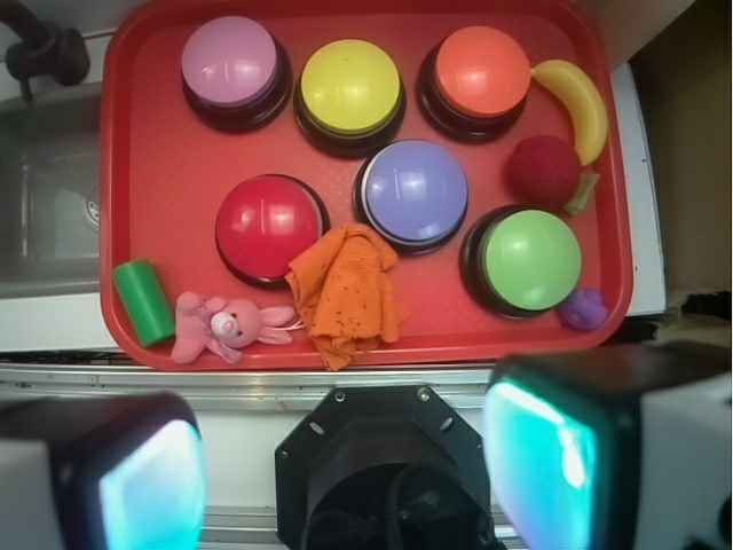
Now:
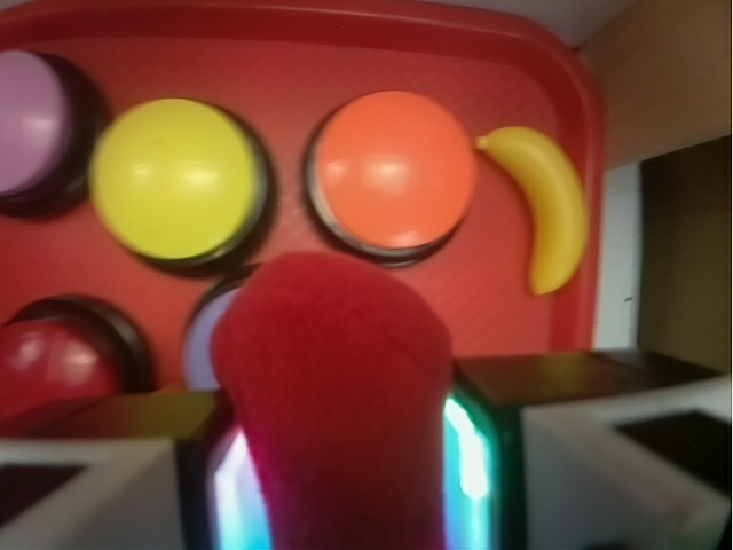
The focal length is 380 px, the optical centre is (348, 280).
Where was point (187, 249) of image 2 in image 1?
[364, 123]
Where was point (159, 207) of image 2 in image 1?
[347, 98]
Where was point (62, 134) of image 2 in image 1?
[273, 66]
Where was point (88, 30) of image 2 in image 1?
[272, 10]
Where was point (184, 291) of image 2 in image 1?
[348, 167]
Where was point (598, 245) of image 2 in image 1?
[613, 118]
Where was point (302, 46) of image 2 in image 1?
[408, 14]
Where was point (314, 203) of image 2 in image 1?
[435, 94]
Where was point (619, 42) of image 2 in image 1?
out of view
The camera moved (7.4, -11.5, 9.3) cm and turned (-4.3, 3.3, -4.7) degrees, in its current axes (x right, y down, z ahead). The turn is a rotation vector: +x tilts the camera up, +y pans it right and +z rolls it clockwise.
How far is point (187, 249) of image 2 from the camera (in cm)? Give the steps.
Same point in image 1: (364, 123)
Lens distortion: small
Corrected for the turn = (364, 123) rotated by (4.3, -3.3, 4.7) degrees = (357, 90)
Parallax in x = 357 − 187 = 170 px
Pixels from centre = 357 − 348 = 9 px
Depth = (focal length × move right − pixels from centre × move ahead) ÷ parallax = (380 × 7.4 − 9 × 9.3) ÷ 170 = (2812 − 83.7) ÷ 170 = 2728.3 ÷ 170 = 16.0 cm
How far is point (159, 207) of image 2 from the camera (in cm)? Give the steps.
Same point in image 1: (347, 98)
Lens distortion: small
Corrected for the turn = (347, 98) rotated by (4.3, -3.3, 4.7) degrees = (341, 61)
Parallax in x = 341 − 159 = 182 px
Pixels from centre = 341 − 348 = -7 px
Depth = (focal length × move right − pixels from centre × move ahead) ÷ parallax = (380 × 7.4 − (-7) × 9.3) ÷ 182 = (2812 − (-65.1)) ÷ 182 = 2877.1 ÷ 182 = 15.8 cm
